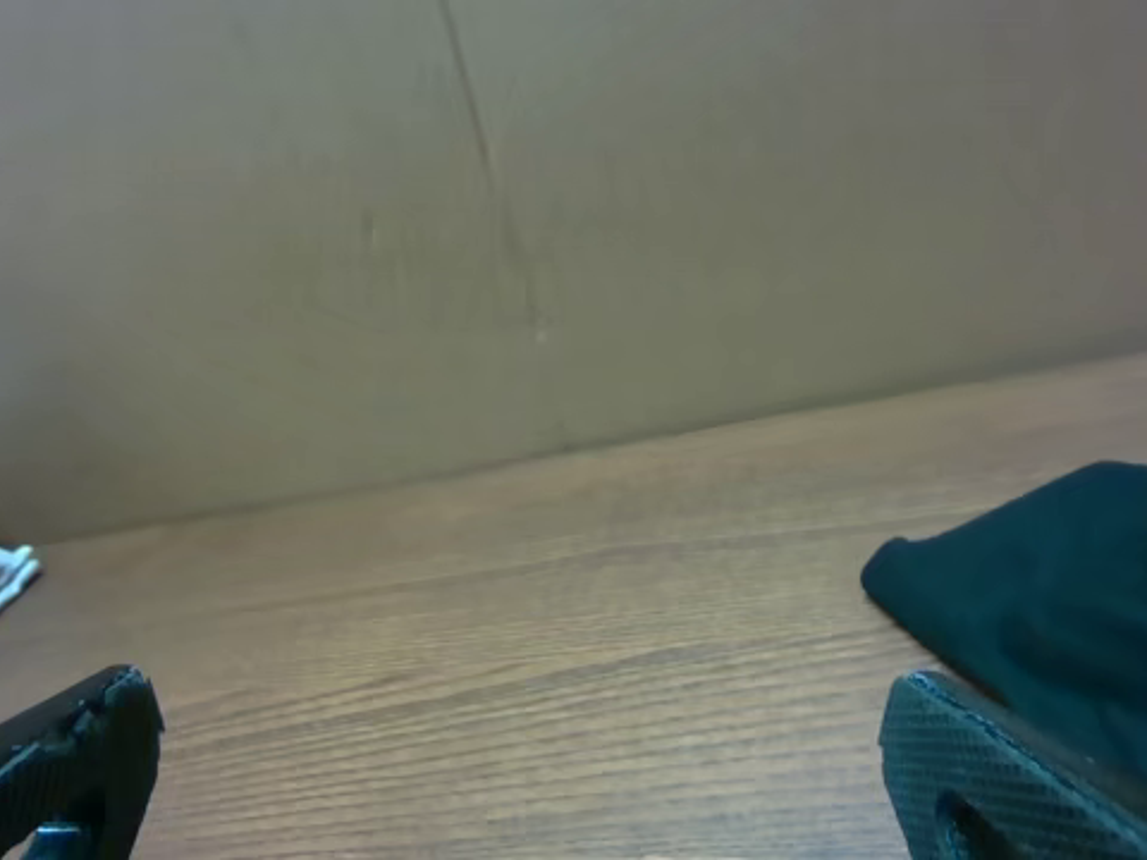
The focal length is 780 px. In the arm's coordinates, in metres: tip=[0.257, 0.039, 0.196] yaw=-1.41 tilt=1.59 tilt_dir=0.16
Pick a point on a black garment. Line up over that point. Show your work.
Black garment: pixel (1102, 598)
Spot straight below the gripper: below the image
Gap right in the image ~ 0.203 m
Gap up in the image ~ 0.201 m
Image right, in the arm's axes = (cos(yaw), sin(yaw)) = (cos(-1.41), sin(-1.41)) = (0.160, -0.987)
Image up, in the arm's axes = (-sin(yaw), cos(yaw)) = (0.987, 0.160)
Move = gap right * image right + gap up * image up = 0.203 * (0.160, -0.987) + 0.201 * (0.987, 0.160) = (0.231, -0.168) m
New position = tip + move = (0.257, 0.039) + (0.231, -0.168) = (0.488, -0.129) m
Length of the move = sqrt(0.231**2 + (-0.168)**2) = 0.286 m
Already lined up (within 0.02 m)? 0.286 >= 0.02, so no
